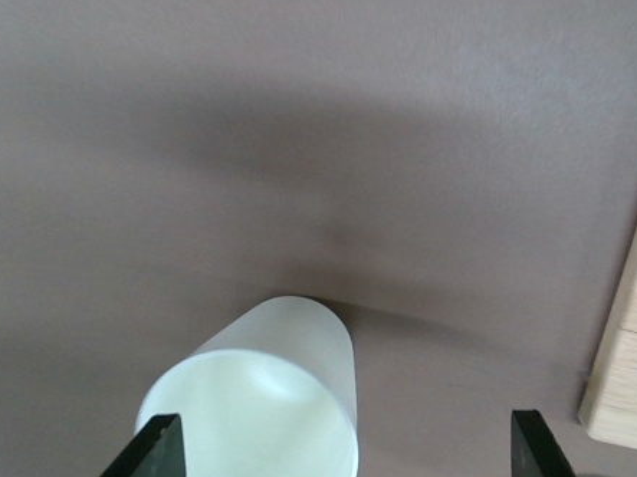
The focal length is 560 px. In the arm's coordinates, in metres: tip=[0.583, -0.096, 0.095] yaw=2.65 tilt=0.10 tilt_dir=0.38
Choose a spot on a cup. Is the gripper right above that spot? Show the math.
Cup: at (263, 395)
Where the gripper would land: (372, 306)
Offset right in the picture ≈ -0.049 m
Offset up in the picture ≈ -0.039 m
Picture right, in the arm's axes = (cos(yaw), sin(yaw)) = (cos(2.65), sin(2.65)) = (-0.882, 0.472)
Picture up, in the arm's axes = (-sin(yaw), cos(yaw)) = (-0.472, -0.882)
Move = offset right × picture right + offset up × picture up = -0.049 × (-0.882, 0.472) + (-0.039) × (-0.472, -0.882) = (0.062, 0.011) m
Goal = tip + move = (0.583, -0.096) + (0.062, 0.011) = (0.645, -0.085) m
Length of the move = √(0.062² + 0.011²) = 0.063 m
Lined up (within 0.02 m)? 0.063 ≥ 0.02, so no
